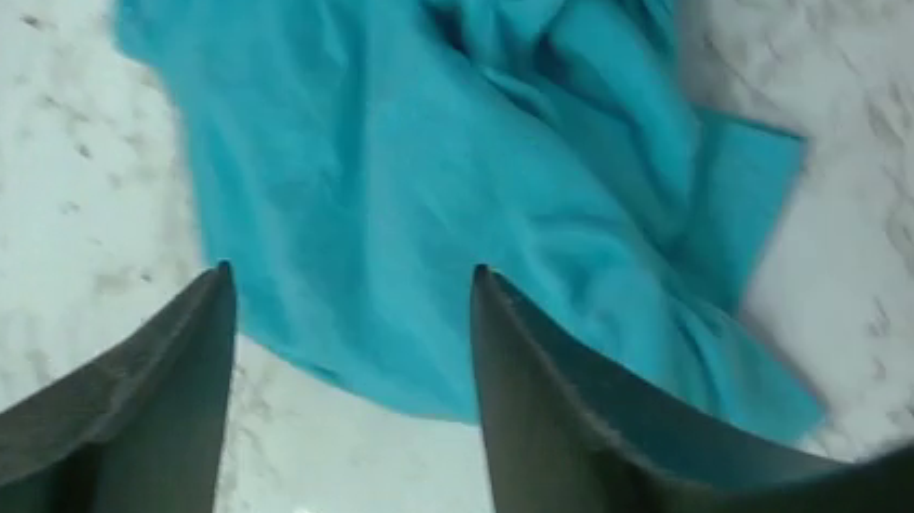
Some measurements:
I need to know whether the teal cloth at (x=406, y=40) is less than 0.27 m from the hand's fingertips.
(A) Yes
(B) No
A
